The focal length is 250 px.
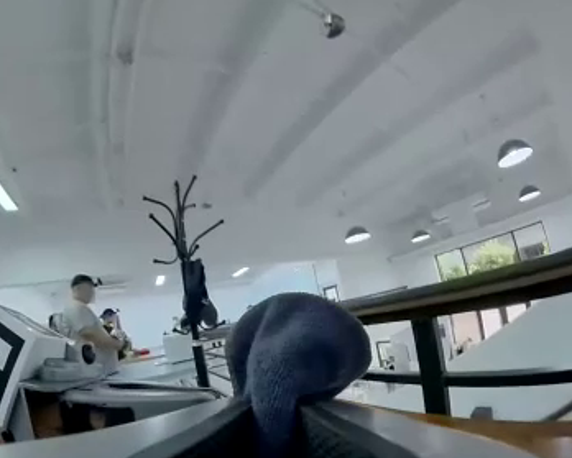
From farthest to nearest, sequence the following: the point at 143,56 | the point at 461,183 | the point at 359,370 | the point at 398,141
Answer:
the point at 461,183
the point at 398,141
the point at 143,56
the point at 359,370

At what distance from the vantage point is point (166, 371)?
181.0 cm

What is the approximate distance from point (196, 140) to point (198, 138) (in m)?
0.048

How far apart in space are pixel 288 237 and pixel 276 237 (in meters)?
0.303

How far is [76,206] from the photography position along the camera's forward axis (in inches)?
165.07

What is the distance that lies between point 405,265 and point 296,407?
26.662 ft

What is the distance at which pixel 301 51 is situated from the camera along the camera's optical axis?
3.192 meters

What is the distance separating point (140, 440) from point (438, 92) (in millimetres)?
5437

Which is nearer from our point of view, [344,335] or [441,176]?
[344,335]

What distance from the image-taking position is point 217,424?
67mm

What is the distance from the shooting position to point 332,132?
15.338 feet

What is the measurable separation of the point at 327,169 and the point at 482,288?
5399mm

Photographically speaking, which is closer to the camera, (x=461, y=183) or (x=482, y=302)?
(x=482, y=302)

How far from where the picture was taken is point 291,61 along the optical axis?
3290 mm

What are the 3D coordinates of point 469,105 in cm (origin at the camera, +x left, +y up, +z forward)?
(-351.5, 250.0, 413.0)

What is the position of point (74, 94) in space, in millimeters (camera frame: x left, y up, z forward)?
(2659, 1876, 2488)

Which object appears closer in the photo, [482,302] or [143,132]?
[482,302]

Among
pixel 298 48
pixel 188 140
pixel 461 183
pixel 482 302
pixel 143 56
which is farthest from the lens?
pixel 461 183

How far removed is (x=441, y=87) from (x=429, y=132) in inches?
43.20

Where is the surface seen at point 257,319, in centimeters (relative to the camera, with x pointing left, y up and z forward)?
(1.3, -4.2, 10.9)

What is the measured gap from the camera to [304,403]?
0.268ft

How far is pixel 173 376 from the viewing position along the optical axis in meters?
1.781

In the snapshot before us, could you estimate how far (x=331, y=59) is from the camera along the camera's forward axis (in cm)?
339.4
